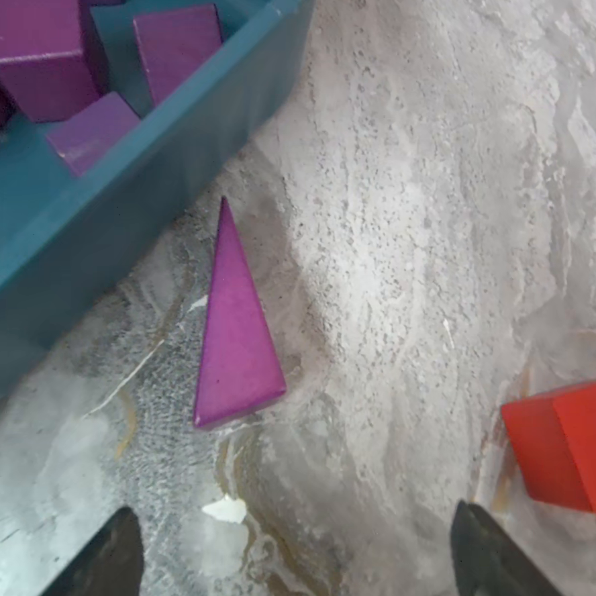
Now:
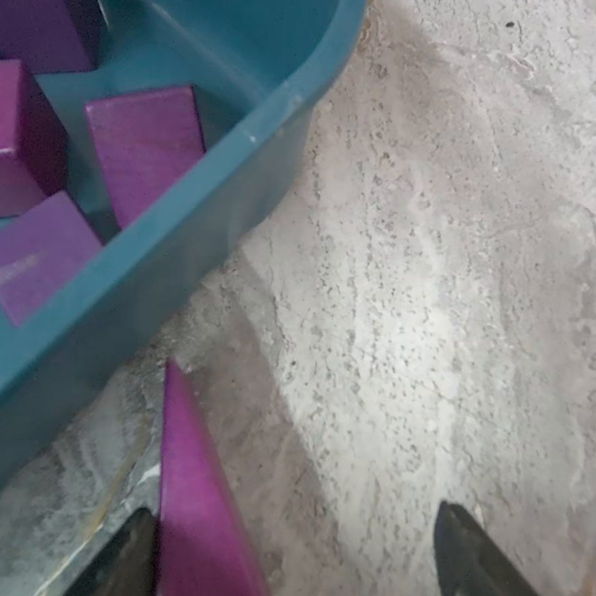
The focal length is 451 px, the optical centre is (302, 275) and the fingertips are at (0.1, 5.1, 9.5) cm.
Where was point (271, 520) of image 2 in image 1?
[291, 333]
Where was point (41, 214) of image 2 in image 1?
[98, 108]
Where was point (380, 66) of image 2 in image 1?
out of view
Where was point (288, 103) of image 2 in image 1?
out of view
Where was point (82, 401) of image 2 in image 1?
[139, 252]
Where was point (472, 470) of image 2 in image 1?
[441, 295]
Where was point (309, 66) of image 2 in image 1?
out of view
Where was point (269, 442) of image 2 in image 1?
[286, 281]
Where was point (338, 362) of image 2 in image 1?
[336, 223]
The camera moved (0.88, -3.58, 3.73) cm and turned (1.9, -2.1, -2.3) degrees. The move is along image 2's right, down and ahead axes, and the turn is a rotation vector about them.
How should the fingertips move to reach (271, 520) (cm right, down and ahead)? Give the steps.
Same point in image 1: (291, 333)
Lens distortion: small
Without the rotation = (291, 333) rotated by (-1.9, 2.1, 2.3) degrees = (305, 348)
Shift in y = 348 - 520 = -172 px
Pixels from centre = 348 - 275 = 73 px
Depth = (focal length * move down - pixels from centre * move ahead) / shift = (451 * (-3.58) - 73 * 3.73) / (-172) = (-1614.58 - 272.29) / (-172) = -1886.87 / (-172) = 11.0 cm
Right of the camera: about -0.7 cm
Down from the camera: about 5.6 cm
From the fingertips = (right, down, depth) - fingertips = (-0.7, 5.6, 11.0) - (0.1, 5.1, 9.5) = (-0.8, 0.5, 1.5) cm
If I closed now, would that point be between the fingertips? maybe
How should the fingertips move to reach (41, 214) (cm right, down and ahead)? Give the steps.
Same point in image 1: (98, 108)
Lens distortion: small, but non-square pixels can throw off triangulation
Depth by eye: about 12.3 cm
Right of the camera = (x - centre x) * depth / focal length = (41 - 302) * 12.3 / 451 = -7.1 cm
Down from the camera = (y - centre y) * depth / focal length = (214 - 275) * 12.3 / 451 = -1.7 cm
From the fingertips = (right, down, depth) - fingertips = (-7.1, -1.7, 12.3) - (0.1, 5.1, 9.5) = (-7.2, -6.8, 2.8) cm
If I closed now, would that point be between the fingertips? no
